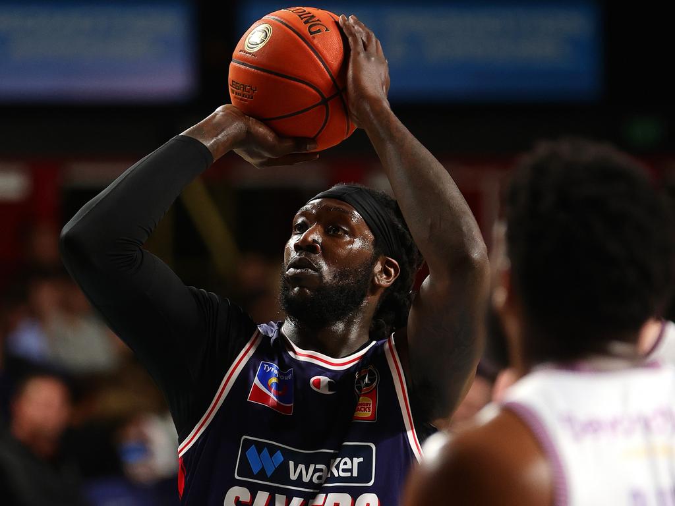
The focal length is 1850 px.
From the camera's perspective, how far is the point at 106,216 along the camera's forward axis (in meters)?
4.70

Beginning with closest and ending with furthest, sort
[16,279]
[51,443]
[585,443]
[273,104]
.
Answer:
[585,443] → [273,104] → [51,443] → [16,279]

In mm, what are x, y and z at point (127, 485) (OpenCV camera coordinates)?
(-1215, 1349, 10695)

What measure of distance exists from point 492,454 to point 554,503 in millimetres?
119

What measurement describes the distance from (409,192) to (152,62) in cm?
1229

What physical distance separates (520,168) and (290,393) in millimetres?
1973

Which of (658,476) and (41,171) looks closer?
(658,476)

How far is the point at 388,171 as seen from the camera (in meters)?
5.12

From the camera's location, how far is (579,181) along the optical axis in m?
3.00

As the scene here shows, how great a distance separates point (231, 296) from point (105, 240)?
11.2m

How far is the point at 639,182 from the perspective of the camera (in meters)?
3.00

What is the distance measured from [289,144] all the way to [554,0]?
12125 millimetres

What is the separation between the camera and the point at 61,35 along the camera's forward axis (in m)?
16.9

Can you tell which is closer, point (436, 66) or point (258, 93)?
point (258, 93)

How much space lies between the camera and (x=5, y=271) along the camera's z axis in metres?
17.3

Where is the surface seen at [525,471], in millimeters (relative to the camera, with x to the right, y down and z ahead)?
(280, 326, 2760)

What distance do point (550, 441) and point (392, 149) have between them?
2349 millimetres

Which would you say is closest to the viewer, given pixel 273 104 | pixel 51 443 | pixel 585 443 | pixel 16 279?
pixel 585 443

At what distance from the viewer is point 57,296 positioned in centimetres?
1481

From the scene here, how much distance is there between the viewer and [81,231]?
182 inches

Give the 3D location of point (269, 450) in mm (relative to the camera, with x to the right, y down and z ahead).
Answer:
(-177, 518, 4836)

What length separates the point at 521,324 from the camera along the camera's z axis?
10.3ft

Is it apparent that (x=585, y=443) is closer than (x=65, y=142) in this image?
Yes
